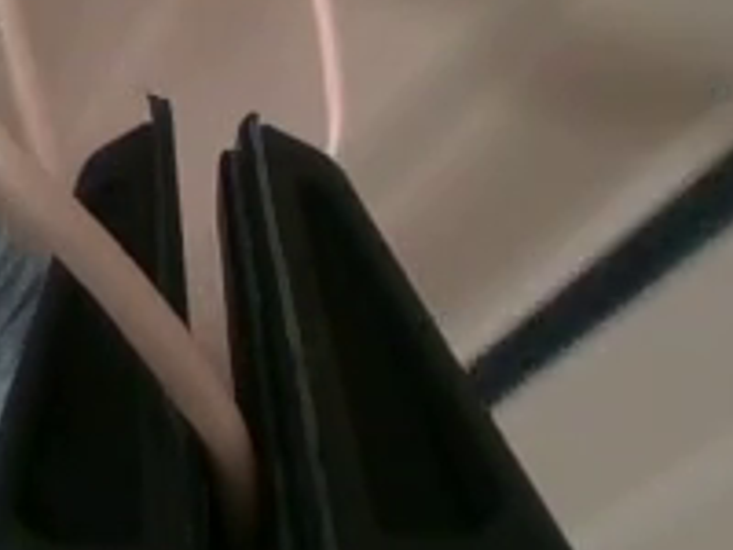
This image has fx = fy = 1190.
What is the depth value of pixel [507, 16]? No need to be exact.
66 centimetres.
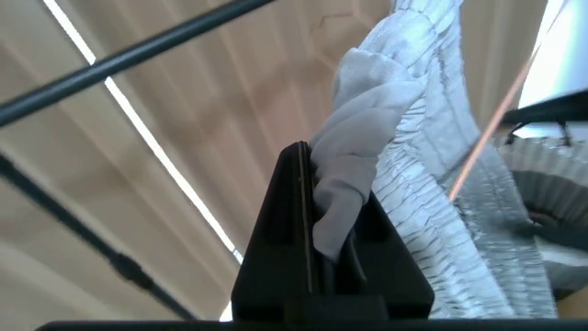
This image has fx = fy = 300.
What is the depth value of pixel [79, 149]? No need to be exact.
64 centimetres.
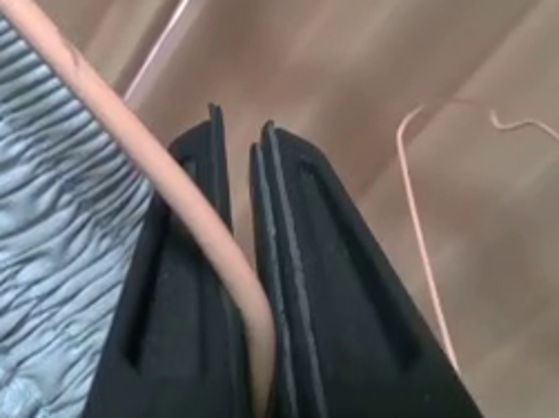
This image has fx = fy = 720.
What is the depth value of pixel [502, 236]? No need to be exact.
66 centimetres.
